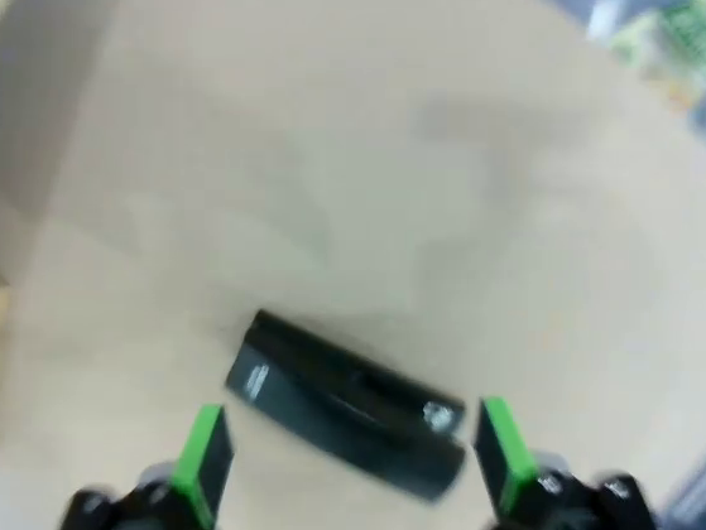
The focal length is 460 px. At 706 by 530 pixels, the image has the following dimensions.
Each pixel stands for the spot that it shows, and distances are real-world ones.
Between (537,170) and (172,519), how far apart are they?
0.201 m

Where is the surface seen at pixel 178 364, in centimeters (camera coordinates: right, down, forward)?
(-9.4, 5.3, 23.1)

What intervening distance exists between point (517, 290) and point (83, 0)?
270 mm

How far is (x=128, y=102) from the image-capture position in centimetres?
19.7

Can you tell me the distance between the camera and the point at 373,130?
0.200m

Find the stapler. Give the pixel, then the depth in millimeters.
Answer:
(346, 403), 182 millimeters

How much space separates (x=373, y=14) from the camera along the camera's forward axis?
0.187 metres

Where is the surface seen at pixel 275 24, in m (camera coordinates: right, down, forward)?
(-0.035, -0.110, 0.189)

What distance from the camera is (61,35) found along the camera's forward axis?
187mm

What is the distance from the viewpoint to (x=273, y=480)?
24.8 cm

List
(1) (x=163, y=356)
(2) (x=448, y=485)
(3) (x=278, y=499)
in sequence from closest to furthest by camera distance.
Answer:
(2) (x=448, y=485) < (1) (x=163, y=356) < (3) (x=278, y=499)

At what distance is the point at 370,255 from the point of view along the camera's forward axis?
21.4 centimetres

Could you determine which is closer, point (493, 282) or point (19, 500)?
point (493, 282)

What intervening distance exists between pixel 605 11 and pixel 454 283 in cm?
16.3

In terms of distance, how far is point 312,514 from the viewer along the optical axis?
0.833 feet

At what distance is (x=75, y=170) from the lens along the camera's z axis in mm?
206

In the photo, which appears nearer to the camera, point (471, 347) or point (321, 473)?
point (471, 347)

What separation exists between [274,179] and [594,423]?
22.4cm
